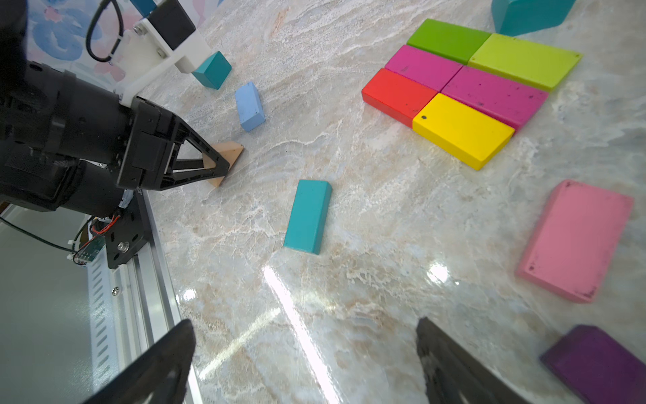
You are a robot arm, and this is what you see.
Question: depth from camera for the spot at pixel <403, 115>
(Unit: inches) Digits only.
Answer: 7.7

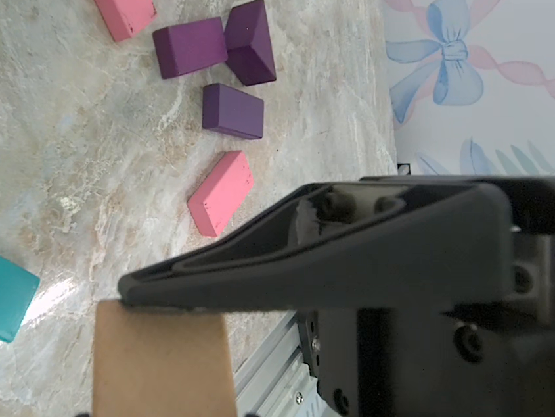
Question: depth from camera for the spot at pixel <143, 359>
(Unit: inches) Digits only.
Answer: 3.6

